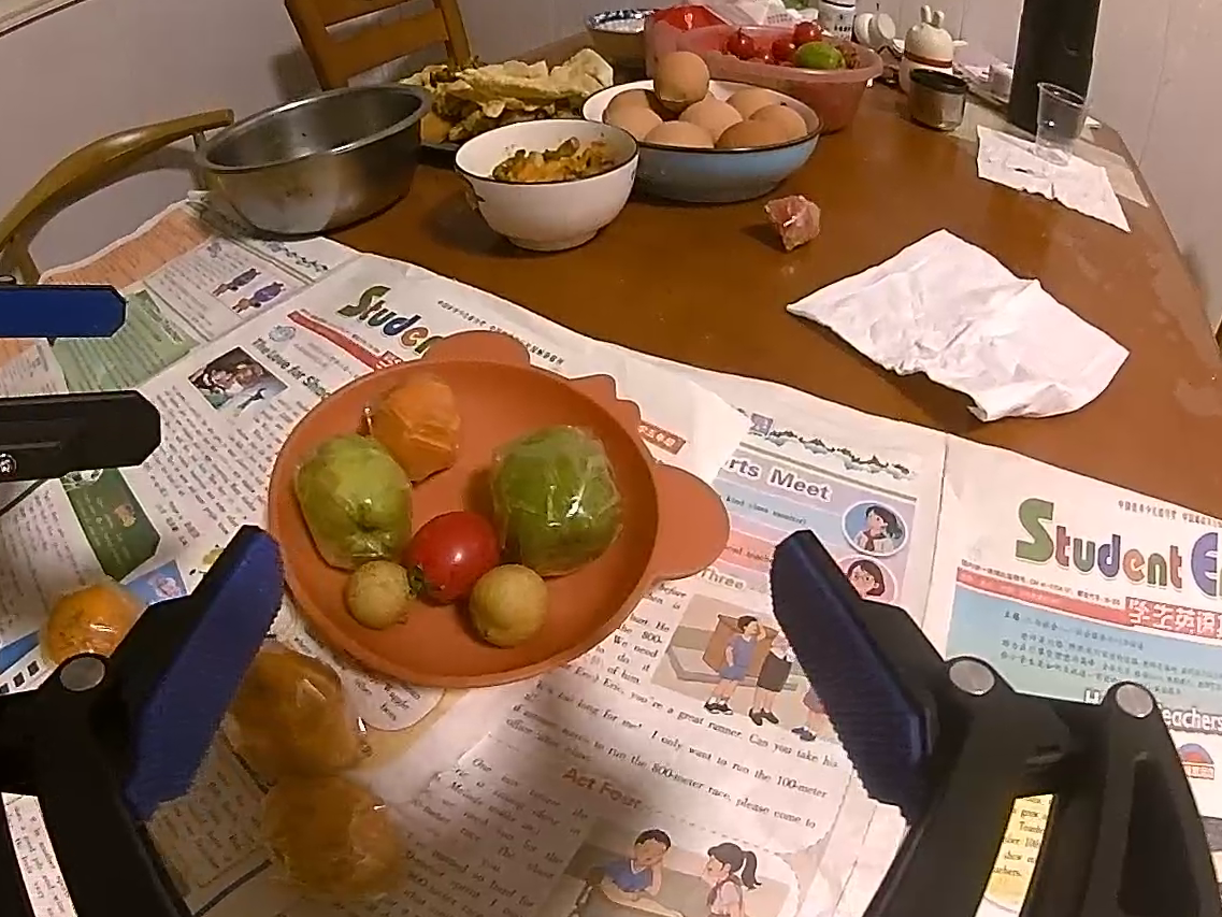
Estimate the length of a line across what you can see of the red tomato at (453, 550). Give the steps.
True size ≈ 3.3 cm
Endpoints: (415, 589), (485, 519)
Size in pixels = √((485 - 415)² + (589 - 519)²) = 99 px
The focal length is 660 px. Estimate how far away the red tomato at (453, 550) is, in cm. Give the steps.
Depth = focal length × true size / size in pixels = 660 × 3.3 / 99 = 22.0 cm
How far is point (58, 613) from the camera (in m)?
0.183
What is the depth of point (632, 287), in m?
0.373
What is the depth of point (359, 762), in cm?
17.0
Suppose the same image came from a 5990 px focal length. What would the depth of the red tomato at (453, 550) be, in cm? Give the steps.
Depth = focal length × true size / size in pixels = 5990 × 3.3 / 99 = 199.7 cm
